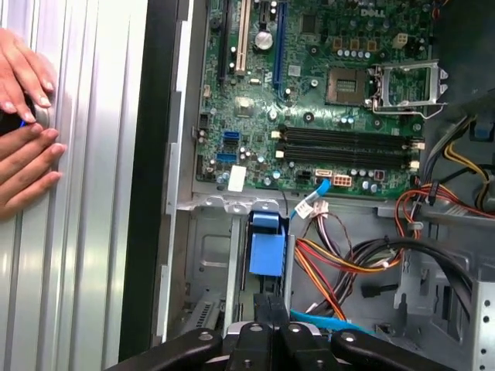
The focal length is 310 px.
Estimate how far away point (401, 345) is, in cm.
31.2
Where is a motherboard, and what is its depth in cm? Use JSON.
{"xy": [319, 88], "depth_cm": 33.5}
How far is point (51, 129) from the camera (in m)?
0.358
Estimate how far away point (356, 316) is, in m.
0.348
